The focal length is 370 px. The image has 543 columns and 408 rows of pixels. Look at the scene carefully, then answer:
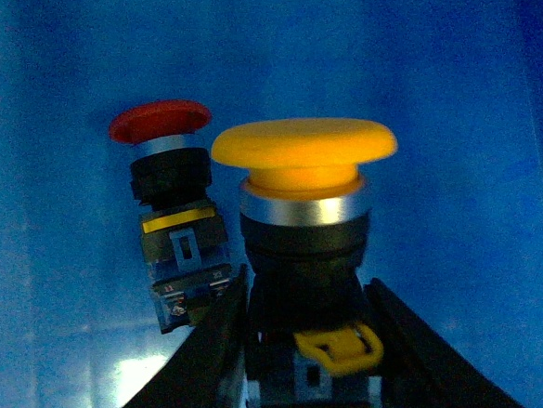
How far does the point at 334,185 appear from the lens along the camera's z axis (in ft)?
0.26

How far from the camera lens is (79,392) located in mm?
147

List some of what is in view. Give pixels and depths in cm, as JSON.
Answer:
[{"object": "yellow button", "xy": [303, 193], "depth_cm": 7.8}, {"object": "red button", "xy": [169, 178], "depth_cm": 13.8}]

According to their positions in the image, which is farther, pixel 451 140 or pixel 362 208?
pixel 451 140

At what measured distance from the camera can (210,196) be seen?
0.16 m

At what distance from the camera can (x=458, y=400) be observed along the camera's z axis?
60mm

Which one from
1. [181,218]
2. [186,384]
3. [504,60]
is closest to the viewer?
[186,384]

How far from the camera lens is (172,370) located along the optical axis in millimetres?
65

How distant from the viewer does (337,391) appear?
0.08 metres

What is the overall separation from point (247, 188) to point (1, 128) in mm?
137

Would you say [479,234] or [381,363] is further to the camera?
[479,234]

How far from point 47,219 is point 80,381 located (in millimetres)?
68

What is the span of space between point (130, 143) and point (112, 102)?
2.5cm

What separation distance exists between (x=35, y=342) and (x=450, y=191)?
0.638 feet

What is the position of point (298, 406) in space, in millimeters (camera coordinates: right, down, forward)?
(6, 45, 81)

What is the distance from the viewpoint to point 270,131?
0.08m

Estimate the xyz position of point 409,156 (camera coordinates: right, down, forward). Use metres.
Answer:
(0.068, -0.023, 0.180)

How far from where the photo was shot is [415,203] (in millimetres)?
176
